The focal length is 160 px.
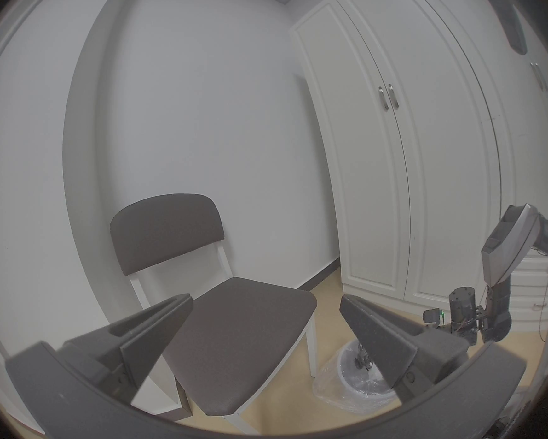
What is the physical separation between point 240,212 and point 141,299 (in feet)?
1.81

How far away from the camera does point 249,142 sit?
79.8 centimetres

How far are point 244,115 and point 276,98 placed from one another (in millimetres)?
307

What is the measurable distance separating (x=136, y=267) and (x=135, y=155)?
1.443ft

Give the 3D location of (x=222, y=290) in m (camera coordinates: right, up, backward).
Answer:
(-0.182, -0.254, -0.533)

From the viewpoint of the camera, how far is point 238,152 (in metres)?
0.76

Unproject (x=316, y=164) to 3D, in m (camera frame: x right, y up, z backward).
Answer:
(0.306, 0.393, -1.122)

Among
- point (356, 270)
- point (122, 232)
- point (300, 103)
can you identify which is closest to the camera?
point (122, 232)

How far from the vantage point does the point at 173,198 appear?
490mm

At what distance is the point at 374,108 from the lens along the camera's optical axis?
570 mm

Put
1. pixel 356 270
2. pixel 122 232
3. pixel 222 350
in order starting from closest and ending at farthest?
pixel 222 350, pixel 122 232, pixel 356 270

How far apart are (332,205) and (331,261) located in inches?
17.82

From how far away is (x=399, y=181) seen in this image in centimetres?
59.6

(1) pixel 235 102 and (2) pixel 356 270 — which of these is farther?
(2) pixel 356 270

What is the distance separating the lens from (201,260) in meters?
0.67

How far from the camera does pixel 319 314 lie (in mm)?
872

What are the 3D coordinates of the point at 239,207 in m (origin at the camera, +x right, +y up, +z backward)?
(-0.170, 0.060, -0.779)

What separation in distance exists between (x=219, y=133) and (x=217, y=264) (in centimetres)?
62.2

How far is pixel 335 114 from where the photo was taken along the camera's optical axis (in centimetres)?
72.3

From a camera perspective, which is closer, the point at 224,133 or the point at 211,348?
the point at 211,348

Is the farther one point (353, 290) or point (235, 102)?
point (353, 290)

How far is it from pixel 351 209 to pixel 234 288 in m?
0.69

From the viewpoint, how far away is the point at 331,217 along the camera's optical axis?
125.4 centimetres
